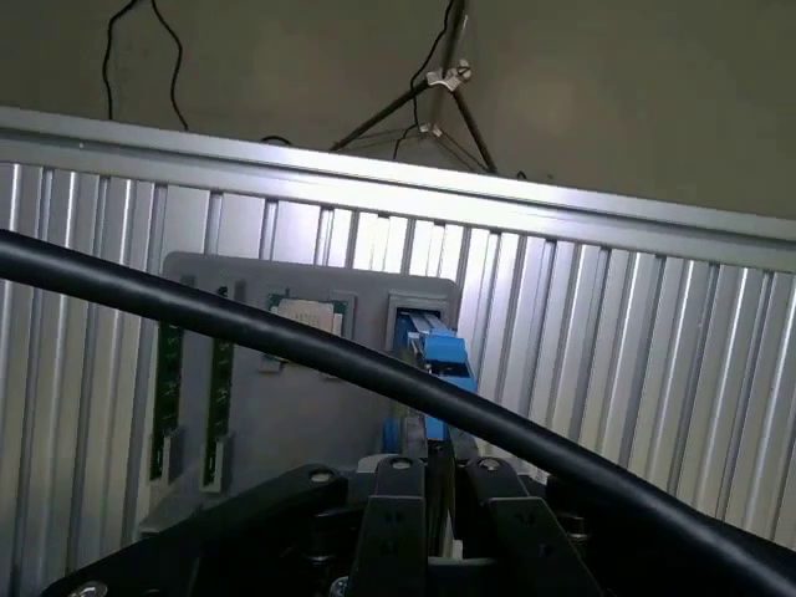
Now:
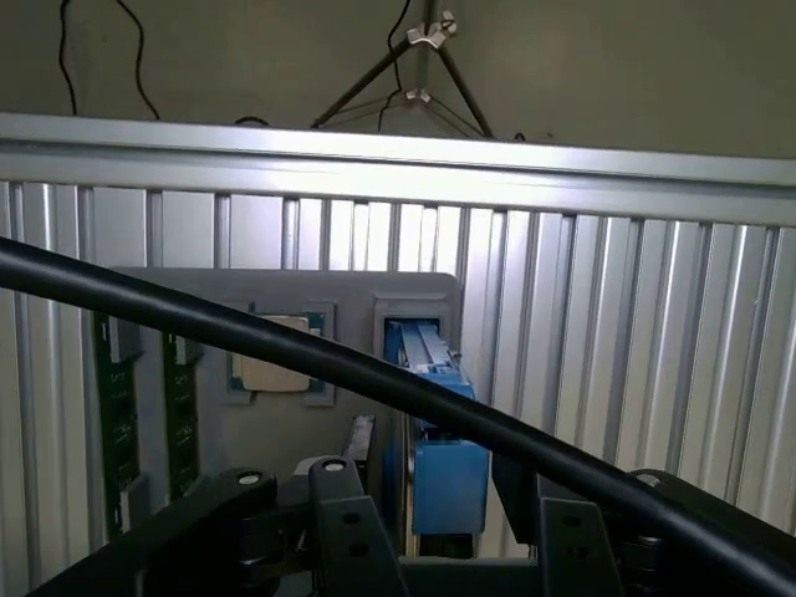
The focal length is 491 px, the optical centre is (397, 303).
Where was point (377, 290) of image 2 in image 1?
[391, 287]
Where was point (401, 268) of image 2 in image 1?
[411, 271]
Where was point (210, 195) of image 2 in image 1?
[262, 200]
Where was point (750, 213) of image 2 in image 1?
[700, 251]
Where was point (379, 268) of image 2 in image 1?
[394, 269]
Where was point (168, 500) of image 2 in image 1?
[203, 451]
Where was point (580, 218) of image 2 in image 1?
[559, 243]
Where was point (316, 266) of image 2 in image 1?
[342, 264]
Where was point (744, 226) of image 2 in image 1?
[692, 261]
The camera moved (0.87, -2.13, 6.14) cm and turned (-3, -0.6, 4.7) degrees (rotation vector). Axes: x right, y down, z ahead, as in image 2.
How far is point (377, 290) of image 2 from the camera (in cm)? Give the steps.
Same point in image 1: (391, 287)
Lens distortion: small
Corrected for the turn = (391, 287) rotated by (3, 0.6, -4.7) degrees = (394, 262)
Disparity in y = 262 - 290 = -28 px
Pixels from centre = 262 - 303 = -41 px
Depth = (focal length * move down - pixels from centre * move ahead) / disparity = (491 * (-2.13) - (-41) * 6.14) / (-28) = (-1045.83 - (-251.74)) / (-28) = -794.09 / (-28) = 28.4 cm
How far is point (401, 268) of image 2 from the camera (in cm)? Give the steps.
Same point in image 1: (411, 271)
Lens distortion: small
Corrected for the turn = (411, 271) rotated by (3, 0.6, -4.7) degrees = (412, 244)
Disparity in y = 244 - 268 = -24 px
Pixels from centre = 244 - 303 = -59 px
Depth = (focal length * move down - pixels from centre * move ahead) / disparity = (491 * (-2.13) - (-59) * 6.14) / (-24) = (-1045.83 - (-362.26)) / (-24) = -683.57 / (-24) = 28.5 cm
